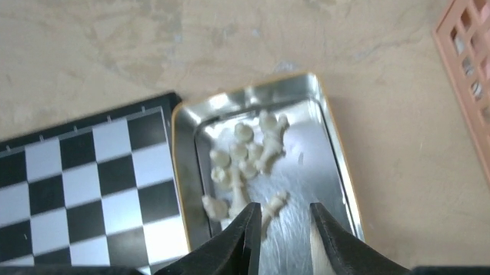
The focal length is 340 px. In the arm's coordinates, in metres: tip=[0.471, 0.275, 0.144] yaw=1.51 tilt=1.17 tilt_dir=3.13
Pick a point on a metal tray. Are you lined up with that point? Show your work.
Metal tray: at (310, 171)
Spot straight below the gripper: (304, 235)
Offset right in the image ~ 0.005 m
Offset up in the image ~ 0.051 m
Image right, in the arm's axes = (cos(yaw), sin(yaw)) = (cos(1.51), sin(1.51)) = (0.061, 0.998)
Image up, in the arm's axes = (-sin(yaw), cos(yaw)) = (-0.998, 0.061)
Move = offset right * image right + offset up * image up = 0.005 * (0.061, 0.998) + 0.051 * (-0.998, 0.061) = (-0.051, 0.008) m
Goal = tip + move = (0.471, 0.275) + (-0.051, 0.008) = (0.420, 0.283) m
Distance to move = sqrt((-0.051)**2 + 0.008**2) = 0.052 m
Lined up (within 0.02 m)? 0.052 >= 0.02, so no
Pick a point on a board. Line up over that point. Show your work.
Board: at (68, 202)
Spot straight below the gripper: (304, 235)
Offset right in the image ~ -0.196 m
Offset up in the image ~ 0.026 m
Image right, in the arm's axes = (cos(yaw), sin(yaw)) = (cos(1.51), sin(1.51)) = (0.061, 0.998)
Image up, in the arm's axes = (-sin(yaw), cos(yaw)) = (-0.998, 0.061)
Move = offset right * image right + offset up * image up = -0.196 * (0.061, 0.998) + 0.026 * (-0.998, 0.061) = (-0.038, -0.194) m
Goal = tip + move = (0.471, 0.275) + (-0.038, -0.194) = (0.433, 0.081) m
Distance to move = sqrt((-0.038)**2 + (-0.194)**2) = 0.198 m
Lined up before moving (within 0.02 m)? 0.198 >= 0.02, so no
